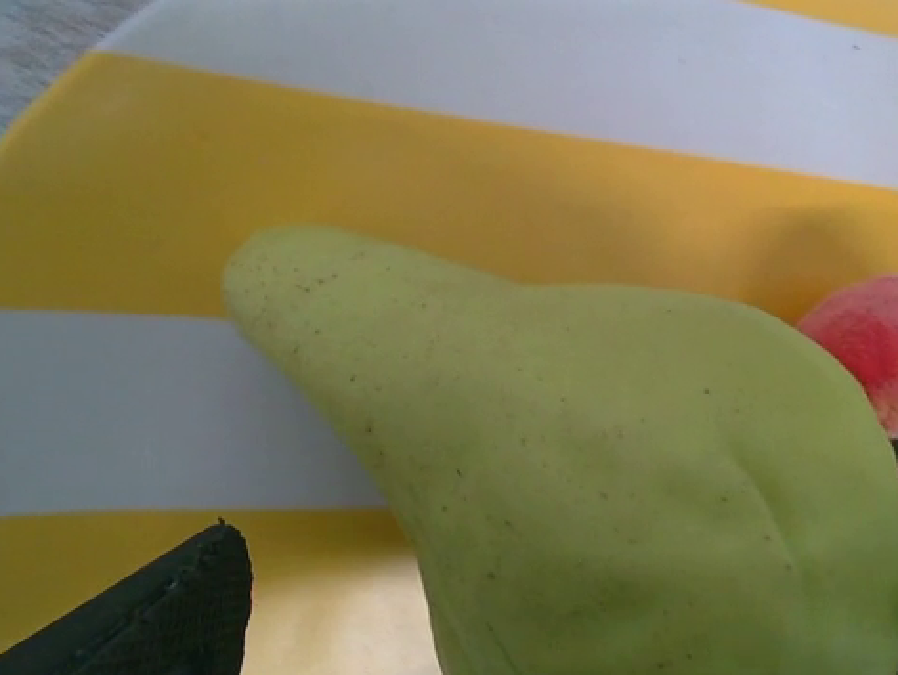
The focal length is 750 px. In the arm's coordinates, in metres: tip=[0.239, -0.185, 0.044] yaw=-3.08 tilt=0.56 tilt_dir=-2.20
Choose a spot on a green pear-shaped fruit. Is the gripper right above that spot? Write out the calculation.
Green pear-shaped fruit: pixel (642, 488)
Where the gripper would land: (564, 563)
Offset right in the image ≈ 0.001 m
Offset up in the image ≈ 0.016 m
Image right, in the arm's axes = (cos(yaw), sin(yaw)) = (cos(-3.08), sin(-3.08)) = (-0.998, -0.062)
Image up, in the arm's axes = (-sin(yaw), cos(yaw)) = (0.062, -0.998)
Move = offset right × image right + offset up × image up = 0.001 × (-0.998, -0.062) + 0.016 × (0.062, -0.998) = (0.000, -0.016) m
Target = tip + move = (0.239, -0.185) + (0.000, -0.016) = (0.239, -0.201) m
Distance to move = √(0.000² + (-0.016)²) = 0.016 m
Lined up (within 0.02 m)? 0.016 < 0.02, so yes
